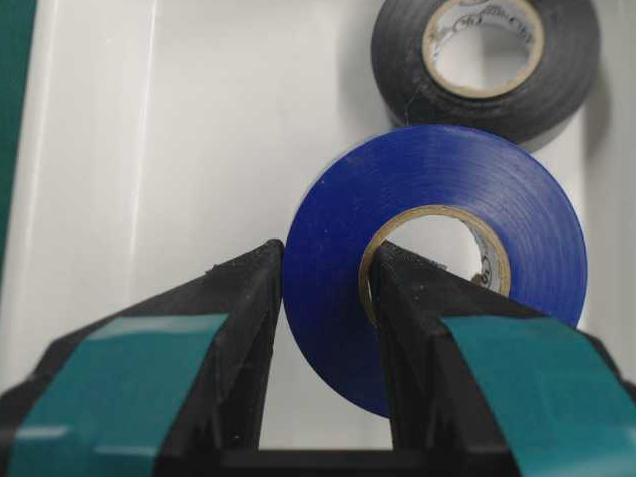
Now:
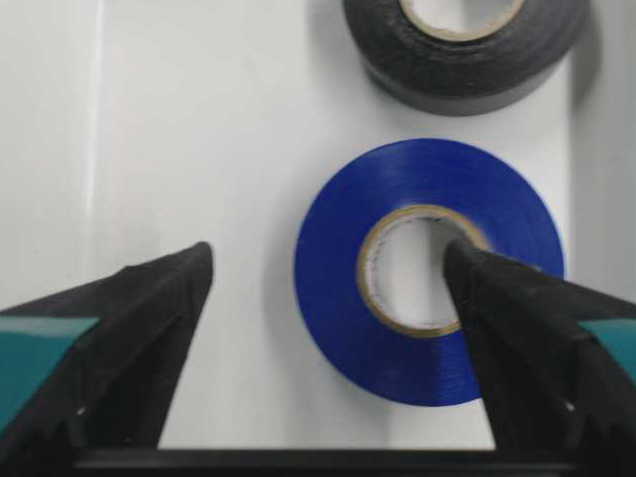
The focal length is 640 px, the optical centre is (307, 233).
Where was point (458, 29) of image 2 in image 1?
[478, 86]
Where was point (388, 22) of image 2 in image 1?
[413, 80]
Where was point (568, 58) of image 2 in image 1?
[579, 114]
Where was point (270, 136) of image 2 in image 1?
[302, 181]
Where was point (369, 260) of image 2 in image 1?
hidden
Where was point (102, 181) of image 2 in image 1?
[146, 220]
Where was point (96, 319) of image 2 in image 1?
on the gripper
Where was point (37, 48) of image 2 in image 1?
[92, 98]
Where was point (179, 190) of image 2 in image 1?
[216, 229]
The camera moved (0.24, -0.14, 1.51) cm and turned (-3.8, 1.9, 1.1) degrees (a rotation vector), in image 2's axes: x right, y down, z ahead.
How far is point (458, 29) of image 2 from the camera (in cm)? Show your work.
Same point in image 1: (478, 86)
Lens distortion: small
Corrected for the turn = (478, 86) rotated by (3.8, -1.9, -1.1) degrees = (455, 39)
Disparity in y = 39 - 29 = 10 px
Pixels from centre = 39 - 233 = -194 px
Depth = (focal length * move down - pixels from centre * move ahead) / disparity = (640 * (-0.14) - (-194) * 1.51) / 10 = (-89.6 - (-292.94)) / 10 = 203.34 / 10 = 20.3 cm
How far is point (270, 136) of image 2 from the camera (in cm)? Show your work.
Same point in image 1: (302, 181)
Lens distortion: small
Corrected for the turn = (302, 181) rotated by (3.8, -1.9, -1.1) degrees = (279, 138)
Disparity in x = 279 - 270 = 9 px, too small to triangulate
Depth: about 20.8 cm
